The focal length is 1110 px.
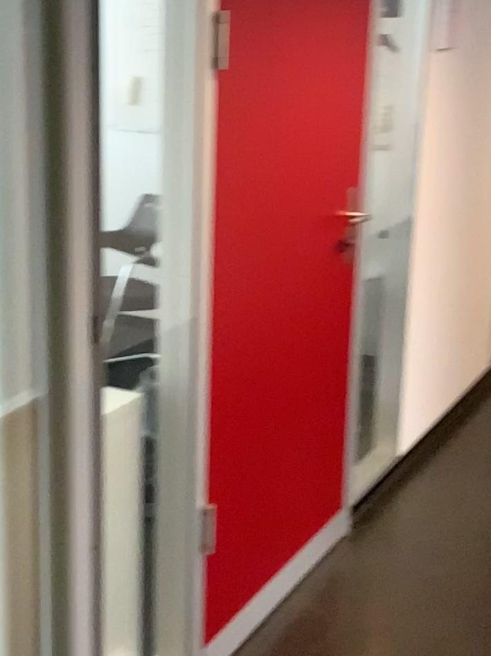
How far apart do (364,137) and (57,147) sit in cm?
184

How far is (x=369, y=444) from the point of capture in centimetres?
368

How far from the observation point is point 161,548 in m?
2.56

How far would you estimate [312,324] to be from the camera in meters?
3.26

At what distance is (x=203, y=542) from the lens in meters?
2.69

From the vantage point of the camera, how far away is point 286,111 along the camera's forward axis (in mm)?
2651

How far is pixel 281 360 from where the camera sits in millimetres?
2941

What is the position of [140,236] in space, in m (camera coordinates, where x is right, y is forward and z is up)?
(-0.20, 2.07, 0.17)

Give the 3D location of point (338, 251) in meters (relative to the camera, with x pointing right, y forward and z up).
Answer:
(0.27, 3.28, 0.23)

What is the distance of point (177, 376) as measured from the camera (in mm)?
2461

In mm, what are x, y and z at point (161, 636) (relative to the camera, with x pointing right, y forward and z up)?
(-197, 2626, -723)

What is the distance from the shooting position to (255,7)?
2478mm

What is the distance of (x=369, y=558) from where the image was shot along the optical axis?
342 centimetres
